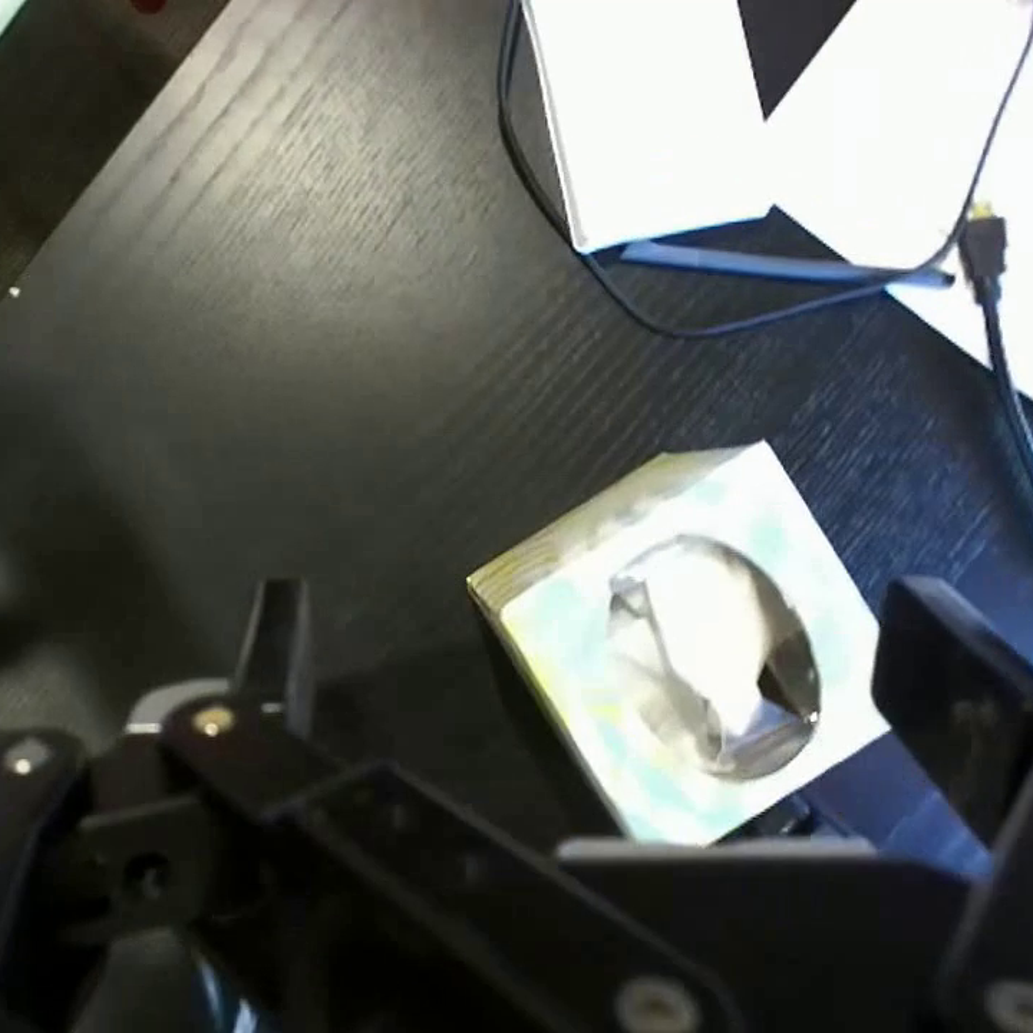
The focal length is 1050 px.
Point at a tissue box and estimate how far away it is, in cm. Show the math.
Location: (675, 611)
Opposite edges: (557, 729), (835, 556)
Apparent size = √((835 − 557)² + (729 − 556)²) = 327 px
Physical size ≈ 11.7 cm
Depth = focal length × physical size ÷ apparent size = 1050 × 11.7 ÷ 327 = 37.6 cm
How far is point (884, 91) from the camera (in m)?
0.50
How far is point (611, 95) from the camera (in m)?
0.49
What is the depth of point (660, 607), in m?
0.38
